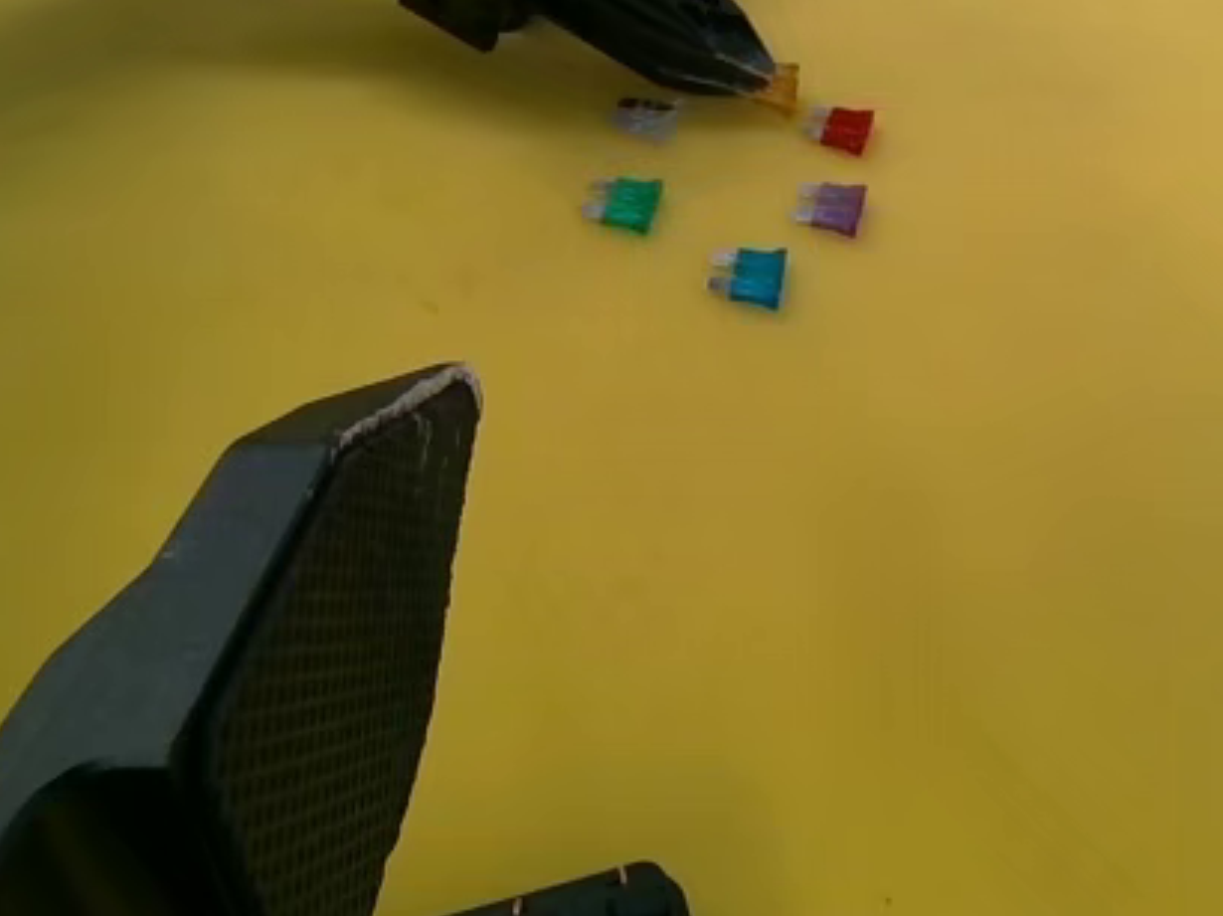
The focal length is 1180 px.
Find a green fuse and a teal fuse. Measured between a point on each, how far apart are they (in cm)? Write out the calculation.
Green fuse: pixel (618, 204), depth ≈ 31.2 cm
Teal fuse: pixel (750, 273), depth ≈ 30.3 cm
Gap in the image plane ≈ 3.9 cm
Depth gap = 31.2 - 30.3 = 0.9 cm
Straight-line distance = sqrt(gap in the image plane^2 + depth gap^2) = sqrt(3.9^2 + 0.9^2) = 4.0 cm
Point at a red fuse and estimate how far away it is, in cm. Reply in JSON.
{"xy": [848, 129], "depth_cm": 35.6}
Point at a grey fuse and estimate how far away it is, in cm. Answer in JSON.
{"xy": [645, 120], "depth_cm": 34.6}
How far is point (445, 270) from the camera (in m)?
0.29
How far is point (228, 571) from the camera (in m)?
0.06
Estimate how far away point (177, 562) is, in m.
0.07
